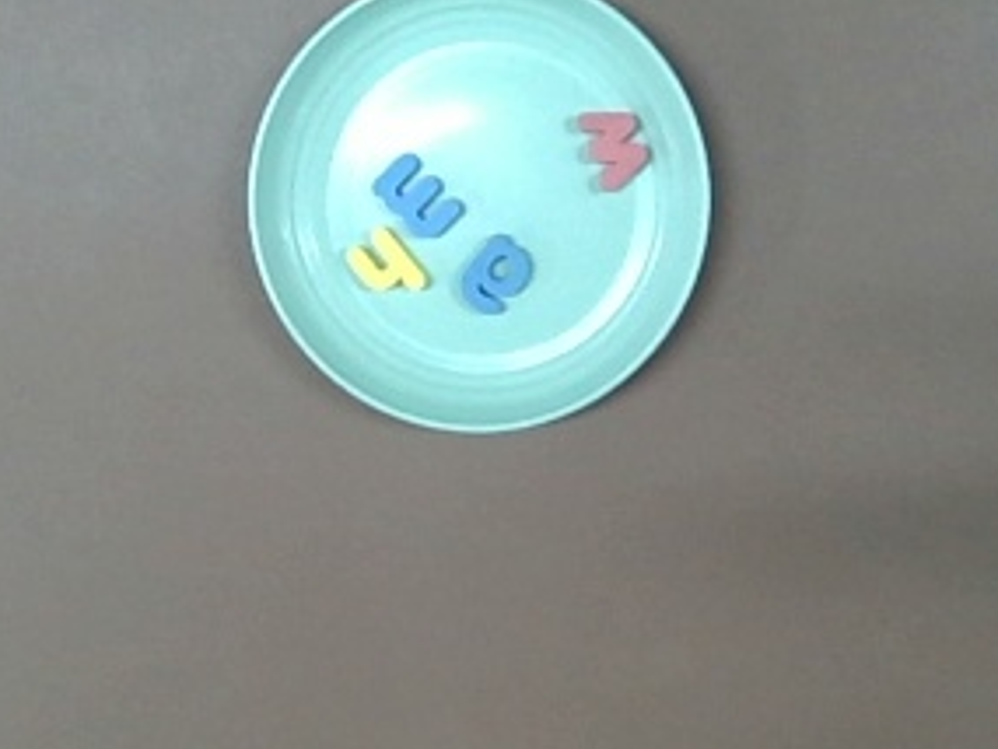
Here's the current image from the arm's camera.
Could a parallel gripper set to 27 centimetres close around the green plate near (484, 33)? Yes.
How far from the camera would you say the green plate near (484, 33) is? 58.5 centimetres.
